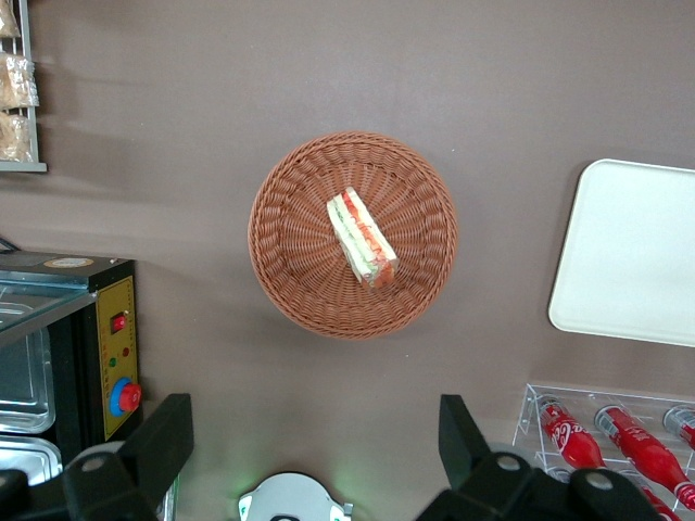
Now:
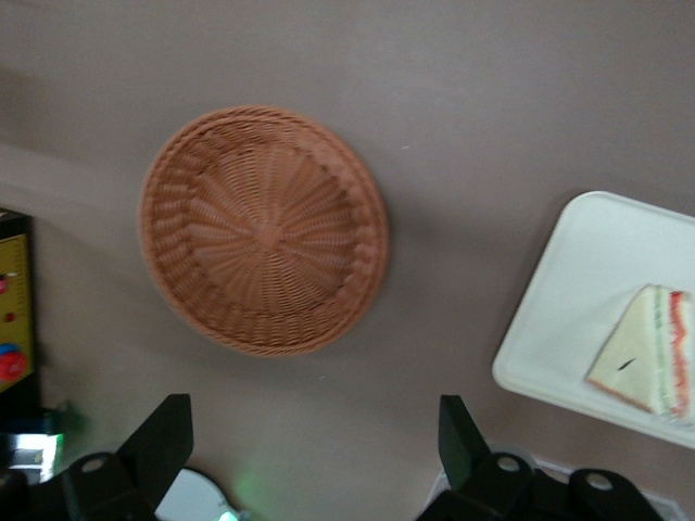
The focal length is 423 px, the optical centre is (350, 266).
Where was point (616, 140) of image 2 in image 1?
[608, 120]
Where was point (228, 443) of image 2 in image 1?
[327, 438]
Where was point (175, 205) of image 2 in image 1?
[273, 225]
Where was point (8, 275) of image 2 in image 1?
[124, 312]
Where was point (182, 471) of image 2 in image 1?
[285, 474]
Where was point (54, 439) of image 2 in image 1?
hidden
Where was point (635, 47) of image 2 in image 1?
[609, 53]
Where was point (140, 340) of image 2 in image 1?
[239, 355]
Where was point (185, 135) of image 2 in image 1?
[287, 163]
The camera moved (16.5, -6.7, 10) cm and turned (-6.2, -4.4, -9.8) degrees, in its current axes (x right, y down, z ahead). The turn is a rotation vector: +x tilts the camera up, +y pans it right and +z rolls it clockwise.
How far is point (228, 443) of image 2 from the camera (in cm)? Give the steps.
In image 1: (327, 438)
Lens distortion: small
With the camera's turn undone = (327, 438) rotated by (6.2, 4.4, 9.8) degrees = (336, 383)
Shift in x = 336 - 228 = 108 px
Pixels from centre = 336 - 350 = -14 px
Depth = (focal length * move right - pixels from centre * move ahead) / shift = (423 * 16.5 - (-14) * 10) / 108 = (6979.5 - (-140)) / 108 = 7119.5 / 108 = 65.9 cm
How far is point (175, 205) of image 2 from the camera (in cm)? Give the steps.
In image 1: (273, 225)
Lens distortion: small
With the camera's turn undone = (273, 225) rotated by (6.2, 4.4, 9.8) degrees = (317, 169)
Shift in x = 317 - 175 = 142 px
Pixels from centre = 317 - 350 = -33 px
Depth = (focal length * move right - pixels from centre * move ahead) / shift = (423 * 16.5 - (-33) * 10) / 142 = (6979.5 - (-330)) / 142 = 7309.5 / 142 = 51.5 cm
